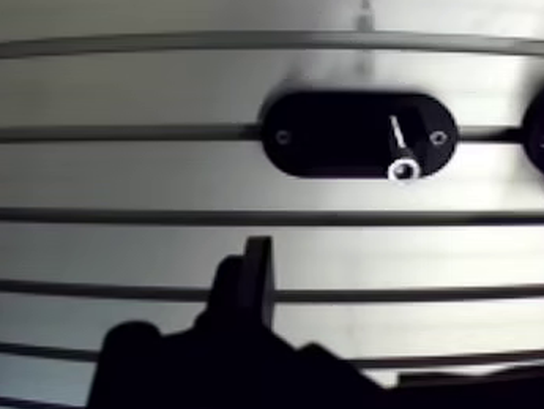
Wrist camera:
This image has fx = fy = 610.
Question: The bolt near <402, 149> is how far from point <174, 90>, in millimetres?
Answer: Roughly 127 mm.

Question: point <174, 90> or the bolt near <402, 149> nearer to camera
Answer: The bolt near <402, 149> is closest.

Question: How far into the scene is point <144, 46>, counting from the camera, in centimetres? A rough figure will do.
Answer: 32 cm, roughly.

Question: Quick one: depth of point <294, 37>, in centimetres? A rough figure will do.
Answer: Close to 31 cm.

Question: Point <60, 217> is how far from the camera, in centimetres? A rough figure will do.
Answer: I'd say 36 cm.

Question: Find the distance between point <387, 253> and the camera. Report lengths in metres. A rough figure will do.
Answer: Looks like 0.35 m.

